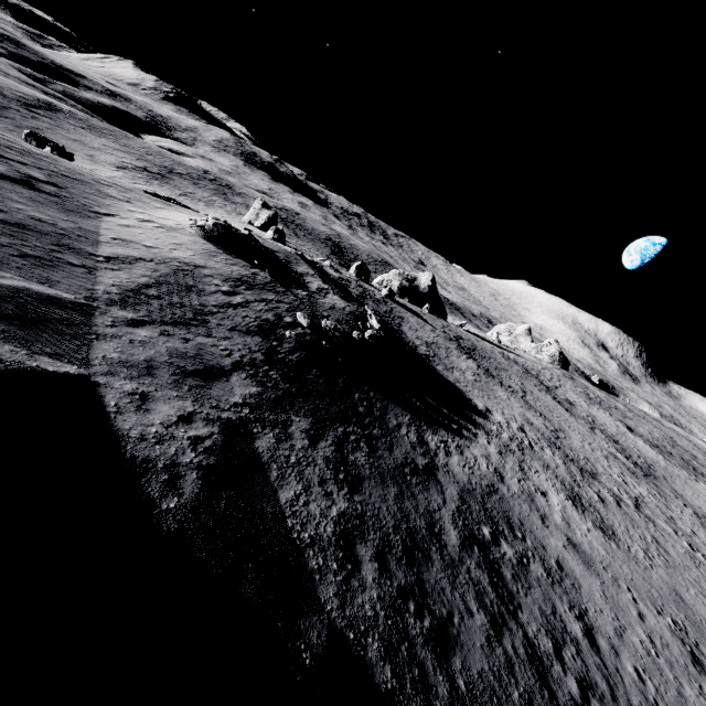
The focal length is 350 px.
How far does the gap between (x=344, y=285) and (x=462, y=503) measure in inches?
1003

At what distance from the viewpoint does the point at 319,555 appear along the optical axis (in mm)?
7531

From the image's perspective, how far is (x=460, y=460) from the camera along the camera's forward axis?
17.2 metres

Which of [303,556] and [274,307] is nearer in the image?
[303,556]

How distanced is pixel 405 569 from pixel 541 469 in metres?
16.7

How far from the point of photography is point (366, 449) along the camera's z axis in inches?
514

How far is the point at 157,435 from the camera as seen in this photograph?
7.40 m

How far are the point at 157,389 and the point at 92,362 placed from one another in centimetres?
153

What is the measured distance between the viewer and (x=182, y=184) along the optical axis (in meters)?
62.1

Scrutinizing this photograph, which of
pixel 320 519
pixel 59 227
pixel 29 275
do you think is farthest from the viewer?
pixel 59 227

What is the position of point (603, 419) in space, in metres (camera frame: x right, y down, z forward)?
(35.95, 9.56, 50.56)

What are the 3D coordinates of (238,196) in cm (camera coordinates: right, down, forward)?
(-2557, -3496, 7906)

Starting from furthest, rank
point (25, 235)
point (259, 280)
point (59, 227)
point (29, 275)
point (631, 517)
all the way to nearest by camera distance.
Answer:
point (631, 517)
point (259, 280)
point (59, 227)
point (25, 235)
point (29, 275)

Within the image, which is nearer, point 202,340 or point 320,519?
point 320,519

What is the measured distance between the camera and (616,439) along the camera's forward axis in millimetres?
42188

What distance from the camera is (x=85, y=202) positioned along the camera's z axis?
16.5 meters

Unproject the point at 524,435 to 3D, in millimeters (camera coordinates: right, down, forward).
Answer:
(12665, 6068, 26062)

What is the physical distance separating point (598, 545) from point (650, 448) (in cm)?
4372

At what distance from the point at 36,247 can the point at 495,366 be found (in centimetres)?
4285

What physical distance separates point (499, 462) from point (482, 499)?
5.03 meters

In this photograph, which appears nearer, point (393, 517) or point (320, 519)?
point (320, 519)

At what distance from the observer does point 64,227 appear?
13188mm

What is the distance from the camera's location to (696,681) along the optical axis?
11.9 meters
